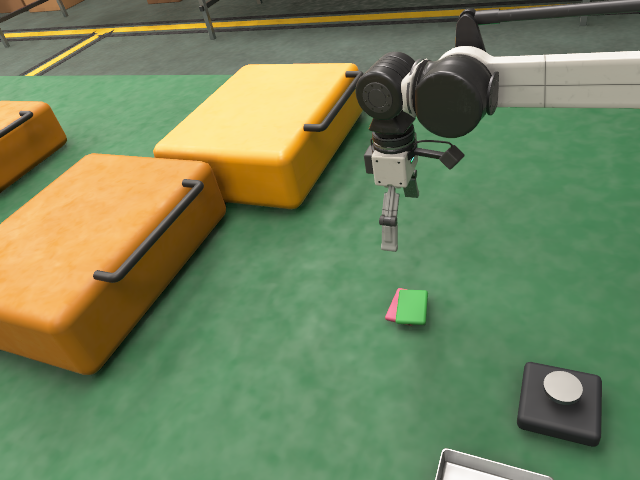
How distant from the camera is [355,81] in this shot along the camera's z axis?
4.926ft

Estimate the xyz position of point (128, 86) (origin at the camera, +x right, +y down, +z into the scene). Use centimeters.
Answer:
(-87.2, -69.9, 237.0)

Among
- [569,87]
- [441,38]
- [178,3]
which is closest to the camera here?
[569,87]

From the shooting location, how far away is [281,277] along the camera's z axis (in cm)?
122.0

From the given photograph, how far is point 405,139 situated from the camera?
762 millimetres

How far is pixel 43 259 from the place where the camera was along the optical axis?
1.130 meters

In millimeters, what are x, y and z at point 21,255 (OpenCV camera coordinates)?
(-663, 34, 1157)

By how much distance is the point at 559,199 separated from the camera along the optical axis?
1.257 metres

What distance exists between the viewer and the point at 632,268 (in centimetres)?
105.7

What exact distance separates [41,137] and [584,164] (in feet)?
5.858

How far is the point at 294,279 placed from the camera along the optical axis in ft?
3.960

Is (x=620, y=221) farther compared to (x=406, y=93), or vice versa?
(x=620, y=221)

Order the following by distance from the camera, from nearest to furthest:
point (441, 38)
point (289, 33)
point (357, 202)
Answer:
point (357, 202) → point (441, 38) → point (289, 33)

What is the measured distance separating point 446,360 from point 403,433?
0.549ft

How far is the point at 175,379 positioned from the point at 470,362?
1.891ft

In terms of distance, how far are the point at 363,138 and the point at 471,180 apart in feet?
1.340

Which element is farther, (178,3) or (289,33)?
(178,3)

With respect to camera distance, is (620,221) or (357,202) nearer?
(620,221)

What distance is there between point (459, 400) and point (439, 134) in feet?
1.560

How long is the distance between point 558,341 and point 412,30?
425.7 cm

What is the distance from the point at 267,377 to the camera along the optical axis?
3.314ft

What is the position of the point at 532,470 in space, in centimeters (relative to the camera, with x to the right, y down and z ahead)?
(32.4, 35.1, 79.3)

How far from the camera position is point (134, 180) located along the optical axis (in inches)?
52.18
